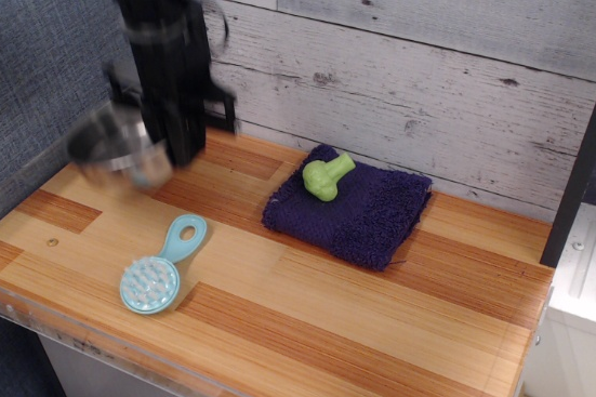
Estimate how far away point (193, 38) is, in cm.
42.8
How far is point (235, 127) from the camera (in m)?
0.45
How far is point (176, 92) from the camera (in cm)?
43.2
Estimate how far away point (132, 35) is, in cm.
40.1
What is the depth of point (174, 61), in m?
0.42
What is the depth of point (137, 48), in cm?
41.5
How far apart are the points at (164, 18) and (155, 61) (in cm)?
3.1
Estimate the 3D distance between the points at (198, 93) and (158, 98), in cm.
2.7
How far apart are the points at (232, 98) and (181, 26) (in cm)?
5.4
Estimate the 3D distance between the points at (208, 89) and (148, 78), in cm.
3.9
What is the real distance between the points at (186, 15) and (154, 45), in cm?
3.6
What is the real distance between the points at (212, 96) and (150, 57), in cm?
4.5
